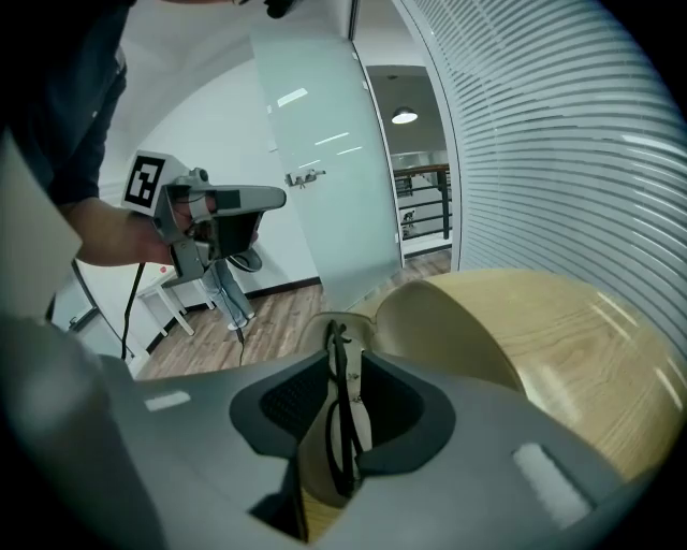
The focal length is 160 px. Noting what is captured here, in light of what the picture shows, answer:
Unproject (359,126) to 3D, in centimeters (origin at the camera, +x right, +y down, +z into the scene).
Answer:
(9.0, -109.3, 96.4)

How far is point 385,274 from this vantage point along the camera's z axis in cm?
155.8

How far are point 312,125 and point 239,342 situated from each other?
1.76 meters

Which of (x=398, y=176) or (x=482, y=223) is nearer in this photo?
(x=482, y=223)

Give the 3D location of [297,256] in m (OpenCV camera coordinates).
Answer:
(-0.506, -0.172, 1.627)

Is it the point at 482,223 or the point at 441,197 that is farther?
the point at 441,197

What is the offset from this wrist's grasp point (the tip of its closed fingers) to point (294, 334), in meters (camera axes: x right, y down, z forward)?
(-0.403, 0.430, 1.086)

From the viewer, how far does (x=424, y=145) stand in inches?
77.21

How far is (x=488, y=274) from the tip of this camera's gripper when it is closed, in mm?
251

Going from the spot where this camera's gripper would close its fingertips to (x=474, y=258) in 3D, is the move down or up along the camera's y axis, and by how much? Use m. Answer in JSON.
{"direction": "up", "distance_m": 0.109}

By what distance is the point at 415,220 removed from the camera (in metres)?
1.73

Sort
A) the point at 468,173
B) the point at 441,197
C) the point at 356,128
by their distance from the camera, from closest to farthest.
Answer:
the point at 468,173 < the point at 356,128 < the point at 441,197

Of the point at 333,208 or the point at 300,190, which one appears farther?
the point at 333,208

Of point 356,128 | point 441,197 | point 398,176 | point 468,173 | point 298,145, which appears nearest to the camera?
point 468,173

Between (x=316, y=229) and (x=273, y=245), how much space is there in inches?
30.65

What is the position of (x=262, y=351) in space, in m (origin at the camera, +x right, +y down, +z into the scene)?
(-0.649, 0.606, 1.093)

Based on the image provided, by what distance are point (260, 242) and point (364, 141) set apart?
131.4 cm

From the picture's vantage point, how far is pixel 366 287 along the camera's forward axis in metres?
1.44

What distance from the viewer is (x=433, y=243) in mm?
1805

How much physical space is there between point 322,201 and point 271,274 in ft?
3.64

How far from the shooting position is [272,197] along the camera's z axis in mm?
151

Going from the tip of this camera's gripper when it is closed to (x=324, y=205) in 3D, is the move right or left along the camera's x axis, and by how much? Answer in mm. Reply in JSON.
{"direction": "left", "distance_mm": 135}

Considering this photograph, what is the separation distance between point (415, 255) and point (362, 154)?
1196 millimetres

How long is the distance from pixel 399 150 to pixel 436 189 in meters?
0.89

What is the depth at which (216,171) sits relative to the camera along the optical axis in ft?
3.70

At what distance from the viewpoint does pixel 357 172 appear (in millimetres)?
1072

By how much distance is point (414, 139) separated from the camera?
75.26 inches
